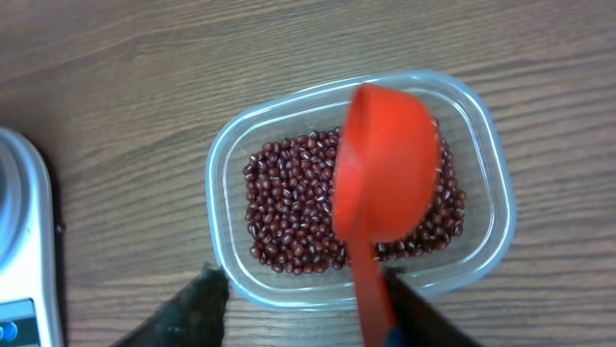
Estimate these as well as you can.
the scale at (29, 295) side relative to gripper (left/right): Left
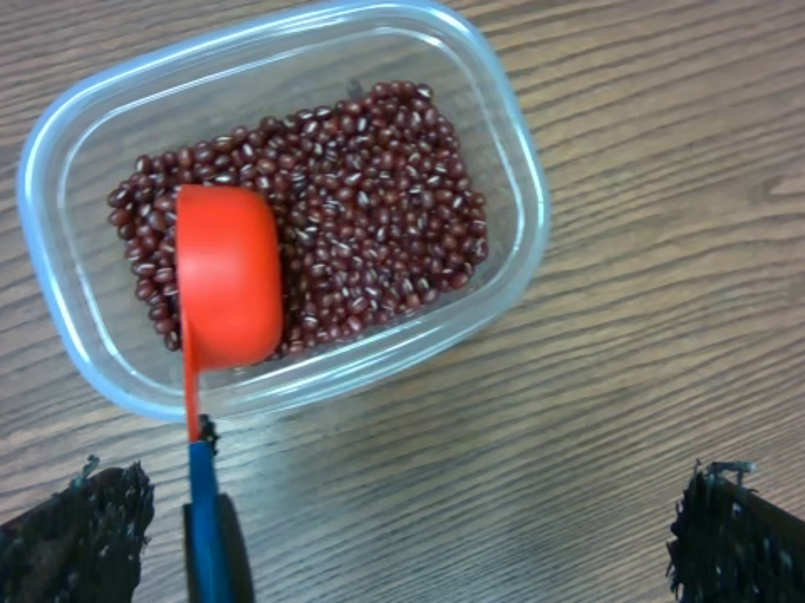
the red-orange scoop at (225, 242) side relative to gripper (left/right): Left
